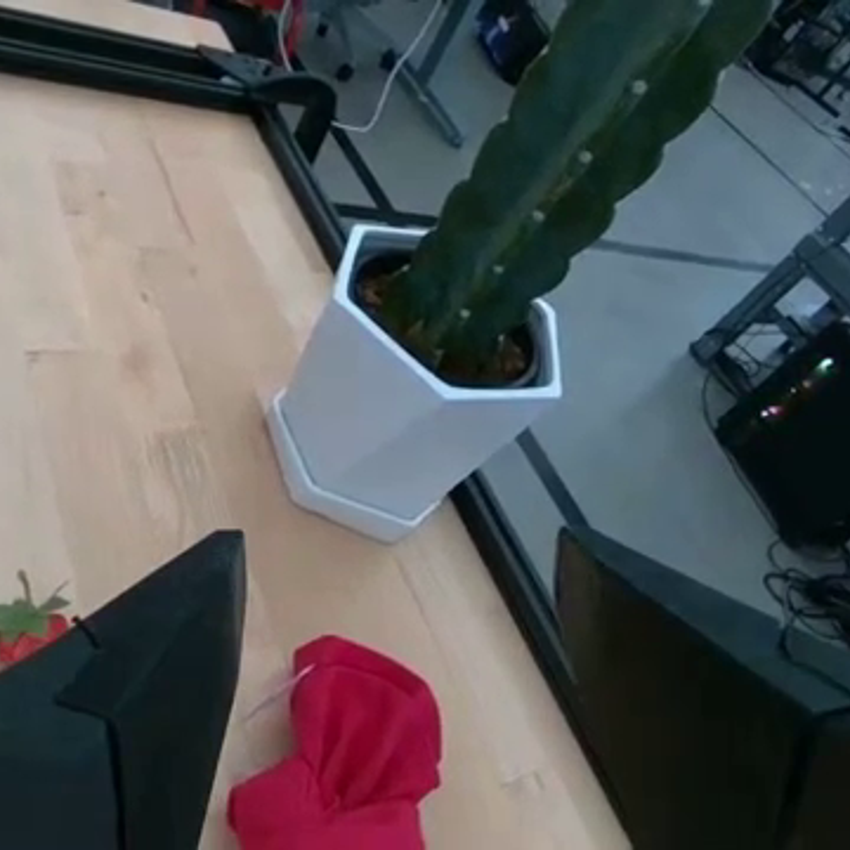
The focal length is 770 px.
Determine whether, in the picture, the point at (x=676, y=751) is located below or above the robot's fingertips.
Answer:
Below.
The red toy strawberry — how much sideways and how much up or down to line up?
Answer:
Left by 14.7 centimeters / down by 14.8 centimeters.
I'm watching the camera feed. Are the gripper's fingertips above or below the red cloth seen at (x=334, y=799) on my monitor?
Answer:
Above.
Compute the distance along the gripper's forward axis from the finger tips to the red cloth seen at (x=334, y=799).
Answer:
14.9 centimeters.
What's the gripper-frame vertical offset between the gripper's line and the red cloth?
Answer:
Down by 20.3 centimeters.
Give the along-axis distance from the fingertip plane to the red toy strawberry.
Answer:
19.7 centimeters.
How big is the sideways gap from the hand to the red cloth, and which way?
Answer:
Left by 0.6 centimeters.
